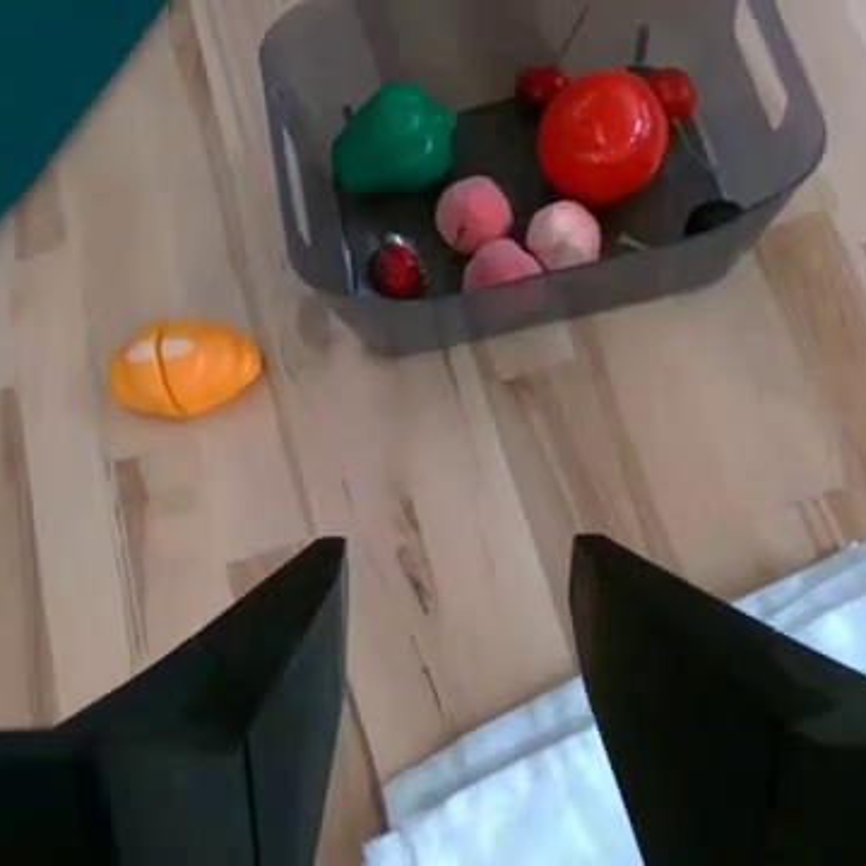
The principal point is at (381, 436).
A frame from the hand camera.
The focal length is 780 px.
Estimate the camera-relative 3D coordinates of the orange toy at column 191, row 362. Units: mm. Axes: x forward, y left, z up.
[344, 90, 33]

